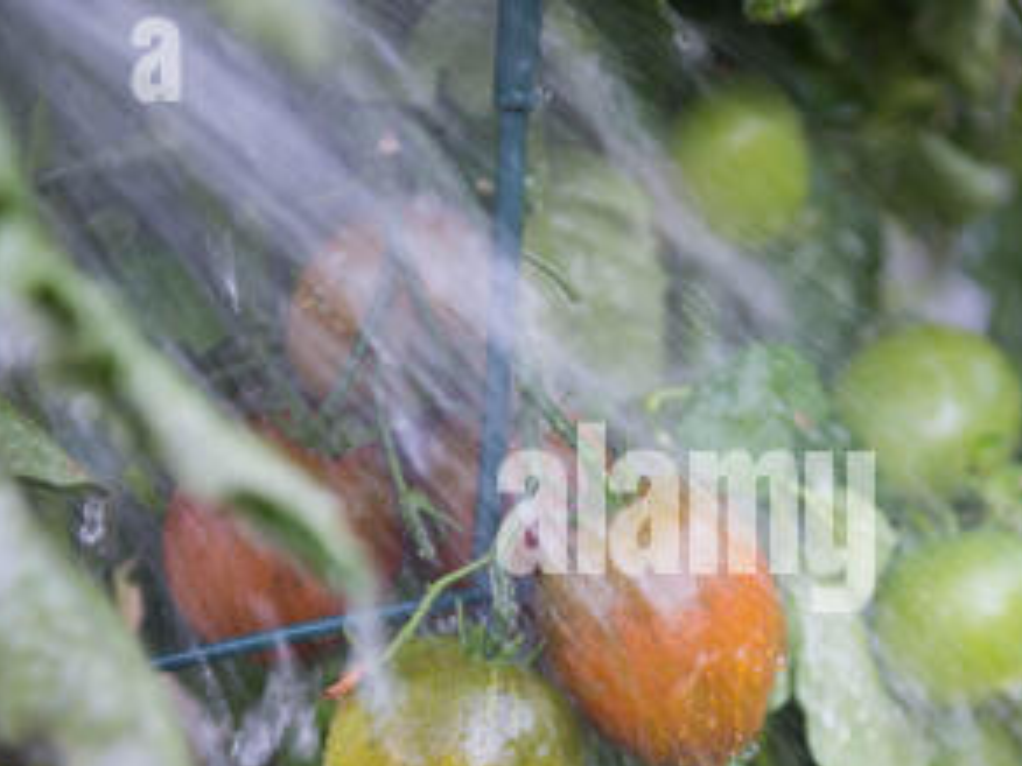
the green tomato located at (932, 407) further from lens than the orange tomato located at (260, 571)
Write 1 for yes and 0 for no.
1
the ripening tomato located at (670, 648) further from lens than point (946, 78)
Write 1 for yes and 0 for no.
0
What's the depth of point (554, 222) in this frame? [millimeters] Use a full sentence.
The distance from the camera to point (554, 222) is 513 mm.
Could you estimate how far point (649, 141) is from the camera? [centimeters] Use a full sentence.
Point (649, 141) sits 53.5 cm from the camera.
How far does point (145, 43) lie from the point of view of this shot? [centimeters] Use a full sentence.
Point (145, 43) is at a depth of 45.5 cm.
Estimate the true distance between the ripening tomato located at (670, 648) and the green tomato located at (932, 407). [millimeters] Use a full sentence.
The green tomato located at (932, 407) lies at a distance from the ripening tomato located at (670, 648) of about 123 mm.
